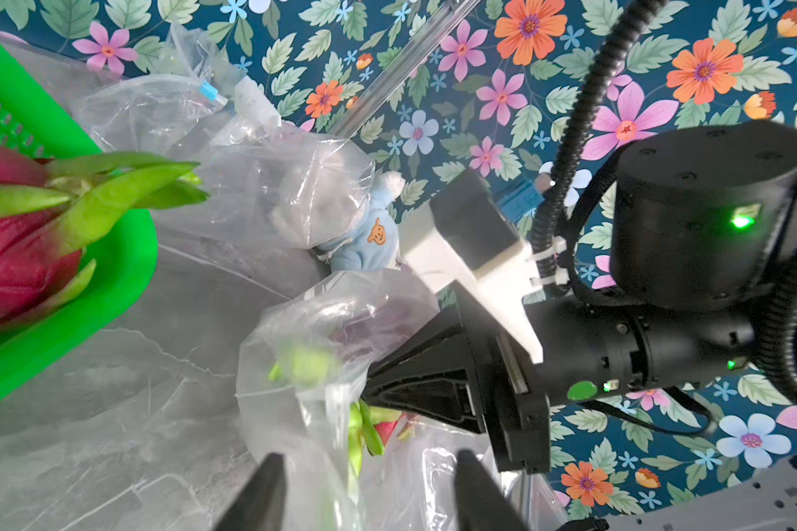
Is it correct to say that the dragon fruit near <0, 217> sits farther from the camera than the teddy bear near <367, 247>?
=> no
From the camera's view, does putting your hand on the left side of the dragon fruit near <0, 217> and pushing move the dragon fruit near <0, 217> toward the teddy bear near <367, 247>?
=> yes
